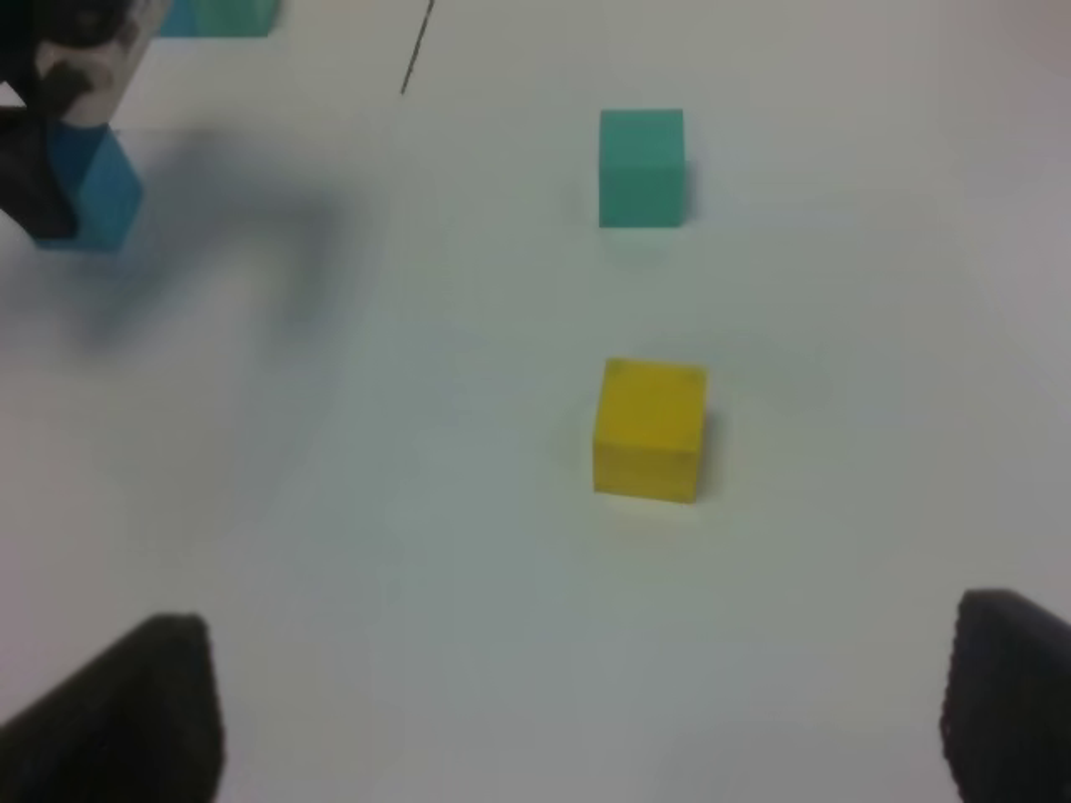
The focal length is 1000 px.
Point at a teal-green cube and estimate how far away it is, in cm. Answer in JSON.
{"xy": [641, 143], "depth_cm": 46.6}
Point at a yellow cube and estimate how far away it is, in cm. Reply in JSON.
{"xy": [653, 405], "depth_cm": 37.6}
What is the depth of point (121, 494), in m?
0.411
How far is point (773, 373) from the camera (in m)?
0.427
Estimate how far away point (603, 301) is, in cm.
46.0
